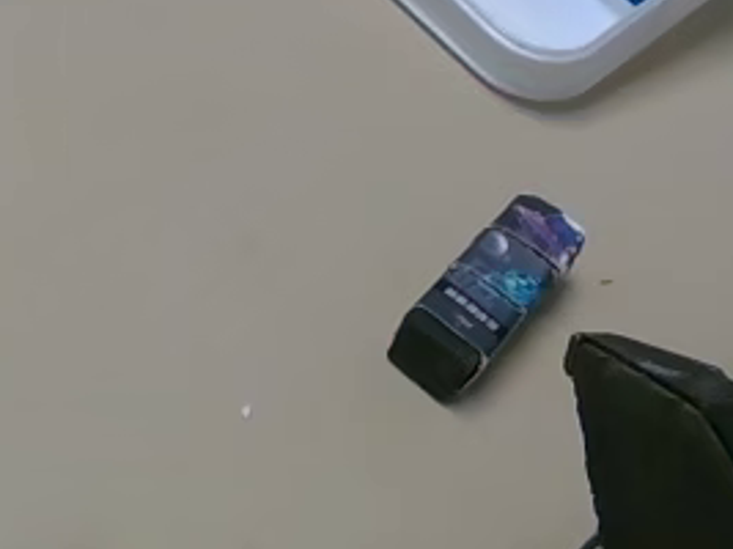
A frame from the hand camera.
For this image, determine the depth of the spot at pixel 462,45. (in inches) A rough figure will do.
11 in
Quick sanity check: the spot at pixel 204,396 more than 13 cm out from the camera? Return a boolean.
True
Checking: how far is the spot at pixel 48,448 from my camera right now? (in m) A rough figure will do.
0.19 m
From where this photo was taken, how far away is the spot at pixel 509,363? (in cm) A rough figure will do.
23 cm
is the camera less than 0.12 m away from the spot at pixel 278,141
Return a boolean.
False
